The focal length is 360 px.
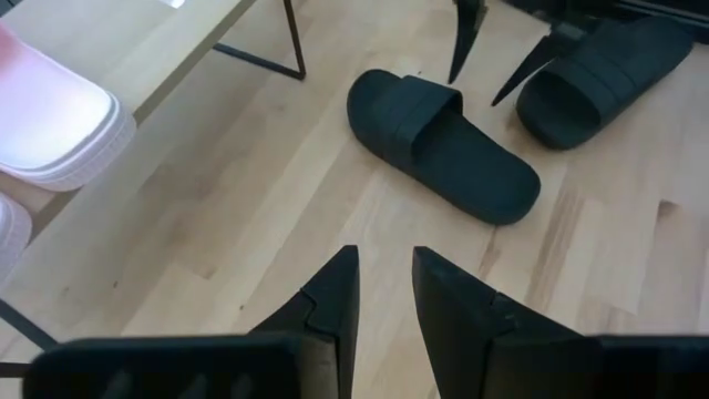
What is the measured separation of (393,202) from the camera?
0.394 m

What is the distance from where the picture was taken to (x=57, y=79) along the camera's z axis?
0.821 feet

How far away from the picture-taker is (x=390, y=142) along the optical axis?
376 millimetres

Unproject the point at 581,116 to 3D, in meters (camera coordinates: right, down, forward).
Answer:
(0.244, -0.094, 0.388)

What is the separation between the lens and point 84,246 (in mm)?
391

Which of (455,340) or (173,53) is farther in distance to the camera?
(173,53)

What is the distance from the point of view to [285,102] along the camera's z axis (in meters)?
0.465

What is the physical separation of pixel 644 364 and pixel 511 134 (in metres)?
0.427

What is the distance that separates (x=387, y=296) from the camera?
351 mm

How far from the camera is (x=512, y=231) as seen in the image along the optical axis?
372 mm

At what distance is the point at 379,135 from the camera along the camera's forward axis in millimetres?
384

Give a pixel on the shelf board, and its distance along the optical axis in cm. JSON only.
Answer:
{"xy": [144, 44], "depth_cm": 30.4}

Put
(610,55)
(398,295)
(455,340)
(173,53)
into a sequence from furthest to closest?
(610,55) > (398,295) > (173,53) > (455,340)

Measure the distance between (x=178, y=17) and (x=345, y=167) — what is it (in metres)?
0.216

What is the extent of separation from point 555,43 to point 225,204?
36.0 cm

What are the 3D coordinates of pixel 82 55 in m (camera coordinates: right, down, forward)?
(-0.235, -0.125, 0.303)

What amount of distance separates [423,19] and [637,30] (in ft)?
0.866

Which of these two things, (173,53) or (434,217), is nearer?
(173,53)
